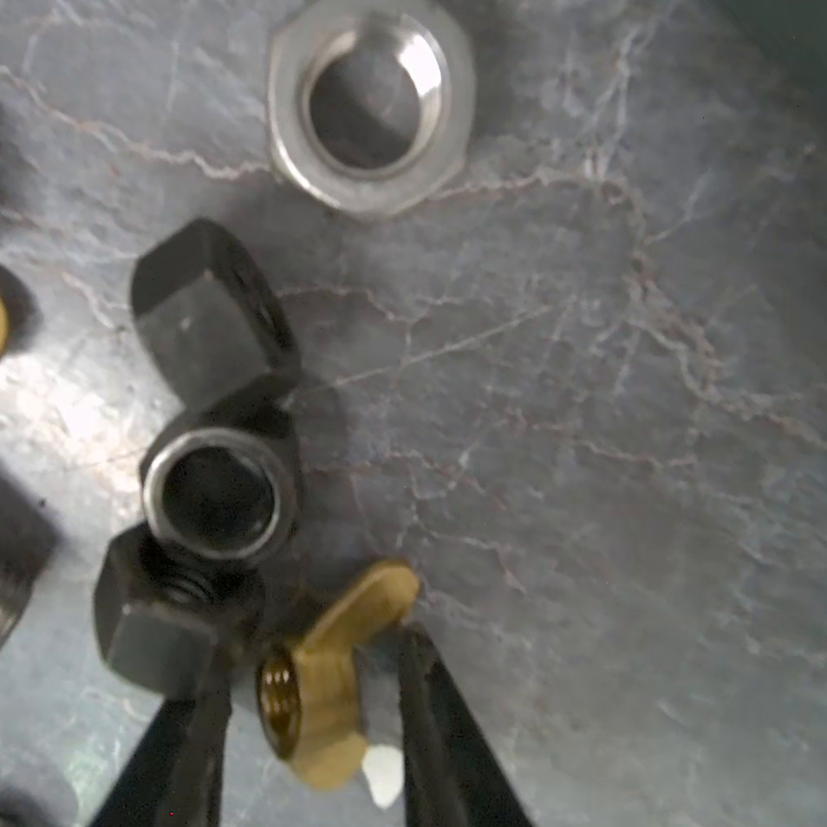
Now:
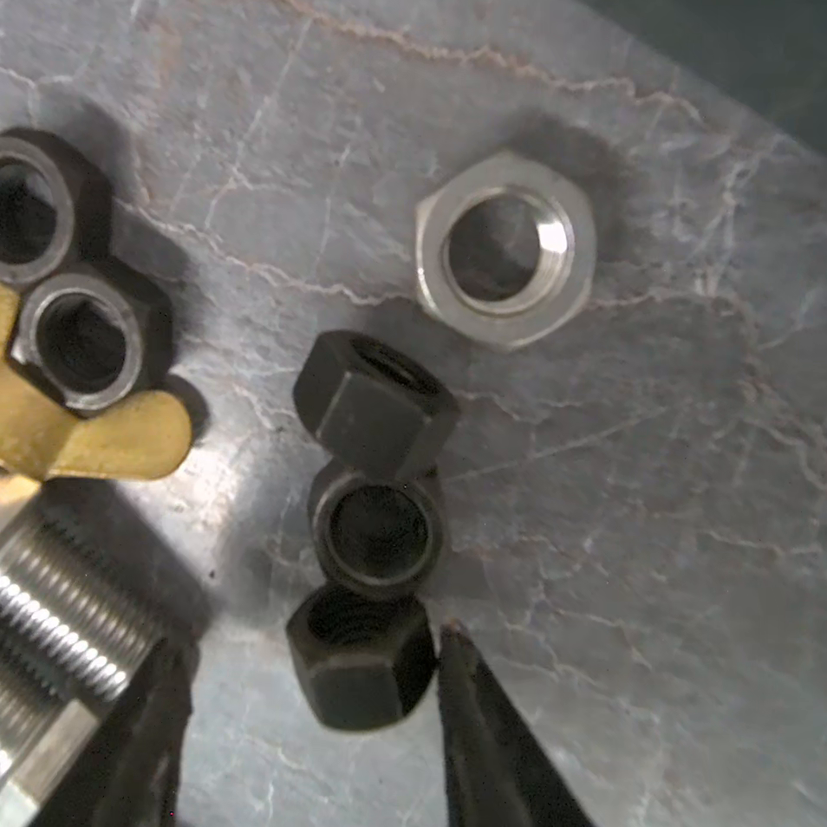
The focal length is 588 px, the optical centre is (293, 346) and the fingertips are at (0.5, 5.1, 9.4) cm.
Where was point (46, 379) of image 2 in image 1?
out of view
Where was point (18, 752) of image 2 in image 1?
out of view
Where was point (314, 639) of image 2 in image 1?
[141, 570]
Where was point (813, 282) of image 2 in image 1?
[704, 168]
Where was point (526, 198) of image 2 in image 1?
[398, 33]
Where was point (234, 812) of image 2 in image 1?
[74, 774]
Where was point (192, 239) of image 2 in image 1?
[8, 86]
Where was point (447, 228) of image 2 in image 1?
[306, 69]
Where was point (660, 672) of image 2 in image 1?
[534, 596]
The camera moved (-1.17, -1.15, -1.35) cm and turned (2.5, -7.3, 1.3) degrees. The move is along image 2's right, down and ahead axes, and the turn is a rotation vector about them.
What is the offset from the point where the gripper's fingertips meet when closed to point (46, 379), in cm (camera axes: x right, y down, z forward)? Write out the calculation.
Same point in image 1: out of view, so can't triangulate
Depth ≈ 9.3 cm
Right of the camera = (x - centre x) · depth / focal length = (46 - 293) · 9.3 / 588 = -3.9 cm
Down from the camera = (y - centre y) · depth / focal length = (379 - 346) · 9.3 / 588 = 0.5 cm
Offset = (right, down, depth) - fingertips = (-3.9, 0.5, 9.3) - (0.5, 5.1, 9.4) = (-4.4, -4.6, -0.1) cm
Between the fingers? no
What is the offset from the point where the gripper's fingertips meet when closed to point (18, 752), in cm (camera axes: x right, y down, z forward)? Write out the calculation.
Same point in image 1: out of view, so can't triangulate
Depth ≈ 10.2 cm
Right of the camera ≈ -4.8 cm
Down from the camera ≈ 6.6 cm
Offset = (right, down, depth) - fingertips = (-4.8, 6.6, 10.2) - (0.5, 5.1, 9.4) = (-5.3, 1.5, 0.8) cm
Between the fingers? no
